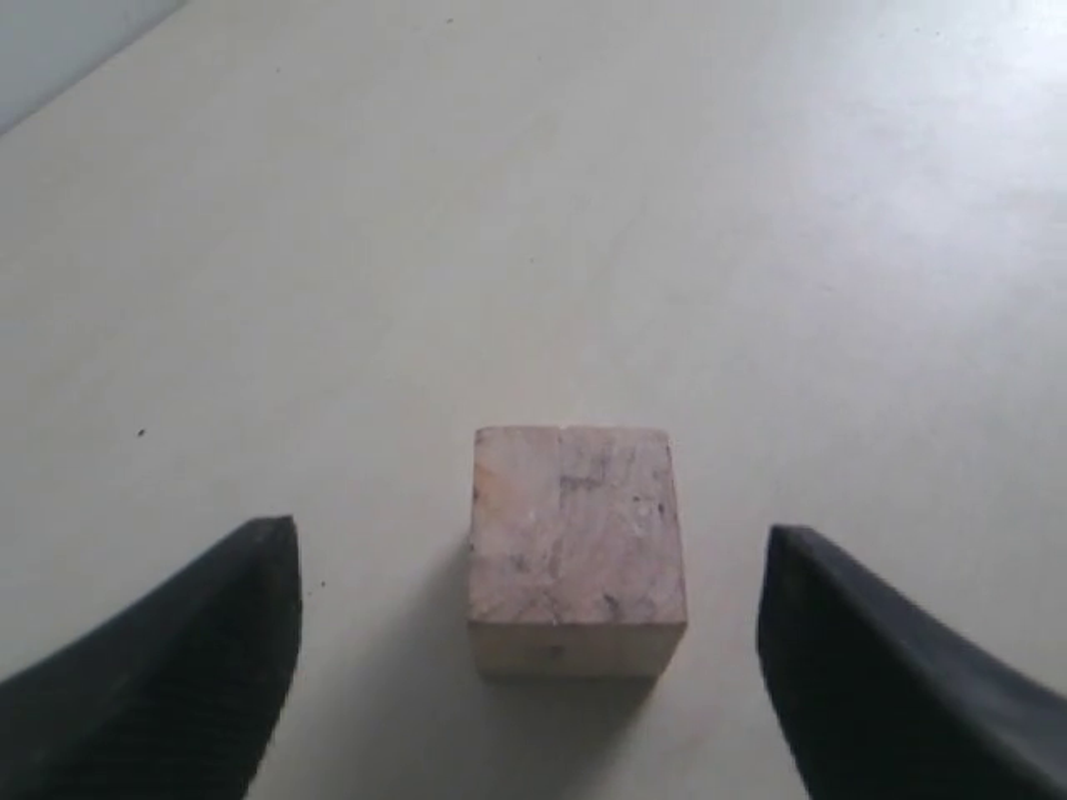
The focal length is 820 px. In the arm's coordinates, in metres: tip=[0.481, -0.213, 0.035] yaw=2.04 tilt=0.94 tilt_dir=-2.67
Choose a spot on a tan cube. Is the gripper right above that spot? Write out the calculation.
Tan cube: pixel (576, 592)
Where the gripper would land: (541, 635)
Gap right in the picture: about 0.006 m
Gap up in the picture: about 0.006 m
Picture right, in the arm's axes = (cos(yaw), sin(yaw)) = (cos(2.04), sin(2.04)) = (-0.452, 0.892)
Picture up, in the arm's axes = (-sin(yaw), cos(yaw)) = (-0.892, -0.452)
Move = gap right * picture right + gap up * picture up = 0.006 * (-0.452, 0.892) + 0.006 * (-0.892, -0.452) = (-0.008, 0.003) m
Target = tip + move = (0.481, -0.213) + (-0.008, 0.003) = (0.473, -0.210) m
Length of the move = sqrt((-0.008)^2 + 0.003^2) = 0.009 m
Lined up (within 0.02 m)? 0.009 < 0.02, so yes
